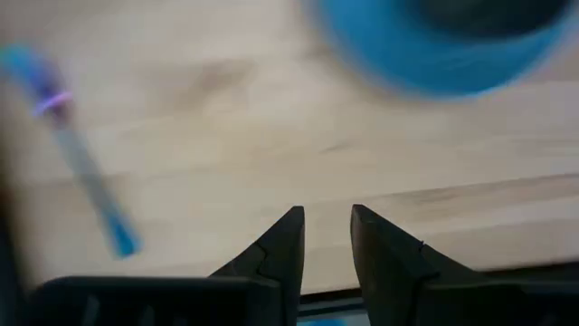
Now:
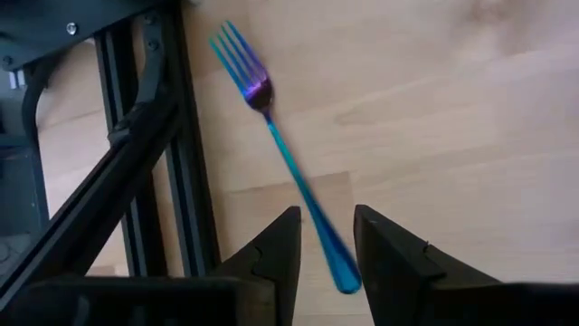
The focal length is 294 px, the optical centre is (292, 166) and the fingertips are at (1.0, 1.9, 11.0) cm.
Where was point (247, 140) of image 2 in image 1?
[40, 143]
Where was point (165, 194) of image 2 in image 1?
out of view
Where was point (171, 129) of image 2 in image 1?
out of view
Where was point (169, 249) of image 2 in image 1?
out of view
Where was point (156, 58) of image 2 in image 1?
out of view
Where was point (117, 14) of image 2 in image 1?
out of view
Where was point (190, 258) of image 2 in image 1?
out of view
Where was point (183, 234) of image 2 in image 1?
out of view
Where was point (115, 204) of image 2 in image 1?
out of view
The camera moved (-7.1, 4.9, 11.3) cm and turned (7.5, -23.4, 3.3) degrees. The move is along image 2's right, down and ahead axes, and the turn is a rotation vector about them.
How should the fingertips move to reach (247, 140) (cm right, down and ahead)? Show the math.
In image 1: (40, 143)
Lens distortion: small
Corrected for the turn = (40, 143) rotated by (-7.5, 23.4, -3.3) degrees = (201, 191)
Shift in y = 191 - 140 = 51 px
Pixels from centre = 191 - 166 = 25 px
Depth = (focal length · move down - pixels from centre · move ahead) / shift = (294 · 4.9 - 25 · 11.3) / 51 = (1440.6 - 282.5) / 51 = 1158.1 / 51 = 22.7 cm
Right of the camera = (x - centre x) · depth / focal length = (247 - 292) · 22.7 / 294 = -3.5 cm
Down from the camera = (y - centre y) · depth / focal length = (140 - 166) · 22.7 / 294 = -2.0 cm
Offset = (right, down, depth) - fingertips = (-3.5, -2.0, 22.7) - (1.0, 1.9, 11.0) = (-4.5, -3.9, 11.7) cm
Would closing now pinch that exact spot? no
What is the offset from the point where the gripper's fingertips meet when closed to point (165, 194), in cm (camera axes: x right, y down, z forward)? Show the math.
In image 1: out of view, so can't triangulate
Estimated depth ≈ 23.8 cm
Right of the camera = (x - centre x) · depth / focal length = (165 - 292) · 23.8 / 294 = -10.3 cm
Down from the camera = (y - centre y) · depth / focal length = (194 - 166) · 23.8 / 294 = 2.3 cm
Offset = (right, down, depth) - fingertips = (-10.3, 2.3, 23.8) - (1.0, 1.9, 11.0) = (-11.3, 0.4, 12.8) cm
Would closing now pinch that exact spot? no
